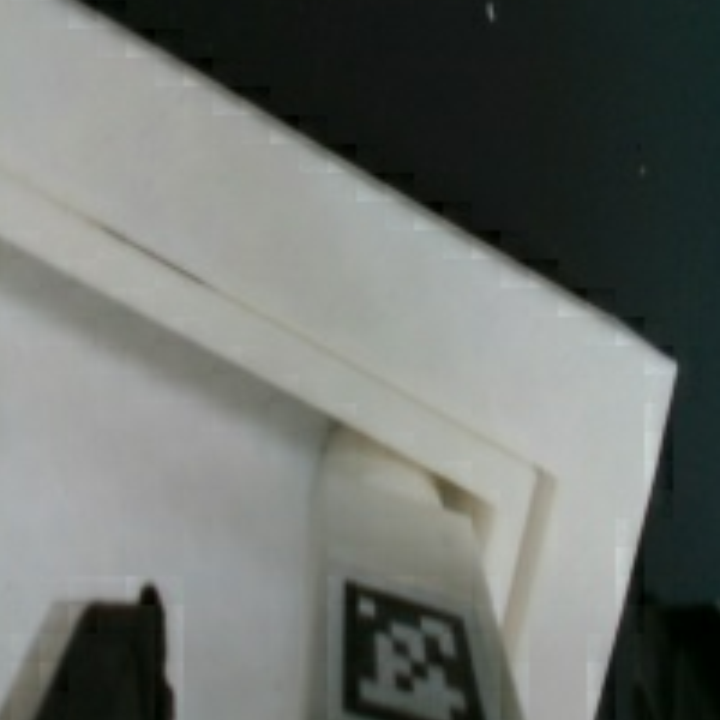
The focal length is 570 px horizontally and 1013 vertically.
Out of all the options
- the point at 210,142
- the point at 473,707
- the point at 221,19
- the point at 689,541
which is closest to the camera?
the point at 473,707

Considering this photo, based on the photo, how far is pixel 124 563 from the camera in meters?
0.149

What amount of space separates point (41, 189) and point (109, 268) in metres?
0.015

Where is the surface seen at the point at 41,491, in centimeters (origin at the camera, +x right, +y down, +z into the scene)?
(-8.0, 1.9, 14.5)

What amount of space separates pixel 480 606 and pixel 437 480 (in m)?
0.030

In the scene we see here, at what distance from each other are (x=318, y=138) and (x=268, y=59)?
0.016 m

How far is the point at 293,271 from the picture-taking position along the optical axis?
11.3 centimetres

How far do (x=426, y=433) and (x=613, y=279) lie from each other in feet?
0.200

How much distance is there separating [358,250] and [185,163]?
34mm

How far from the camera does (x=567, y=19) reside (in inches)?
5.40

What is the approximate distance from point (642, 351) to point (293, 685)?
0.100 m

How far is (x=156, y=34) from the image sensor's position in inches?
5.21

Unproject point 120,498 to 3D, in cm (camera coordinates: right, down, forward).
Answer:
(-6.1, 2.0, 14.6)

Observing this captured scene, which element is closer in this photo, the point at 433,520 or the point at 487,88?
the point at 433,520

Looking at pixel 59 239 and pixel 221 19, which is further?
pixel 221 19

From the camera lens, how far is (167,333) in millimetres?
141

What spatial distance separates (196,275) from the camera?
4.40 inches

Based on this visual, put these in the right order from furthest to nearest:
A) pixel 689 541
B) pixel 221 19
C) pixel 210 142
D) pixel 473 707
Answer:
pixel 689 541 > pixel 221 19 > pixel 210 142 > pixel 473 707

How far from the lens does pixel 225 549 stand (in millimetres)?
149

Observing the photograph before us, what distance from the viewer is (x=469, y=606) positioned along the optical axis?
97 mm

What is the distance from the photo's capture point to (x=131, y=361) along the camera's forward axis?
14.1cm

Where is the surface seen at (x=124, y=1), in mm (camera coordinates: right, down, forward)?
(-54, -47, 131)
